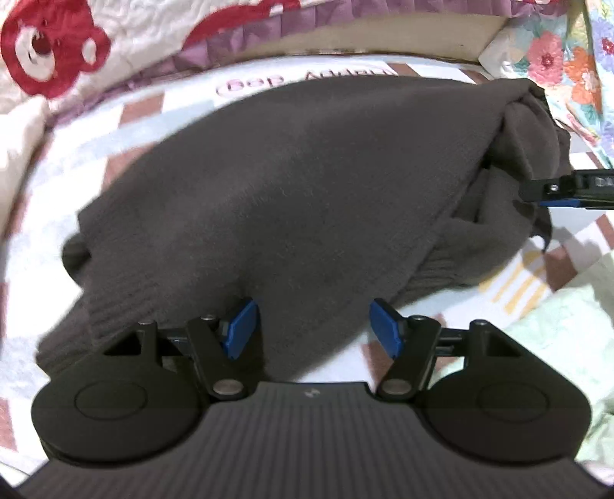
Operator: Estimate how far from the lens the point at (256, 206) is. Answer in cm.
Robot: 16.4 centimetres
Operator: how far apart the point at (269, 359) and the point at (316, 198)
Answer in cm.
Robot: 9.7 centimetres
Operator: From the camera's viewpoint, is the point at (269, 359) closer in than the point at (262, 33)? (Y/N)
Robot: Y
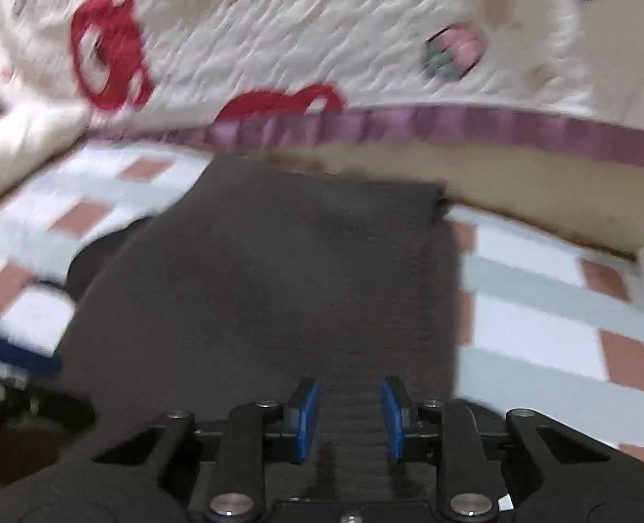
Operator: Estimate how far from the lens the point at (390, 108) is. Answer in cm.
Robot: 47.5 centimetres
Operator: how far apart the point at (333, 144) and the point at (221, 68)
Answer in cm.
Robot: 19.7 centimetres
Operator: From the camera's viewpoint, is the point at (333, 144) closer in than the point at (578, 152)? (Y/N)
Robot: N
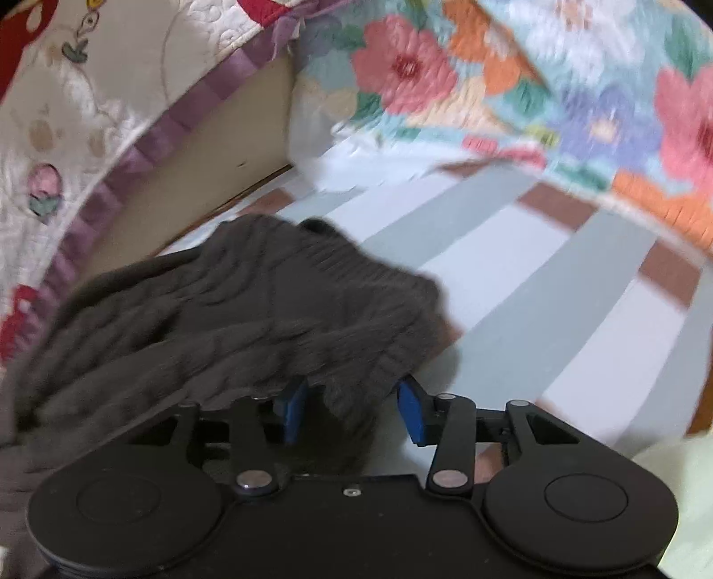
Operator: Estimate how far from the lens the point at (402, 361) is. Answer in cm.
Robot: 14.4 centimetres
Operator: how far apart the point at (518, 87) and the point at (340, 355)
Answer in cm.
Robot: 43.8 centimetres
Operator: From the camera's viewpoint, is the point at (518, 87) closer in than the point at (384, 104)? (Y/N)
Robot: Y
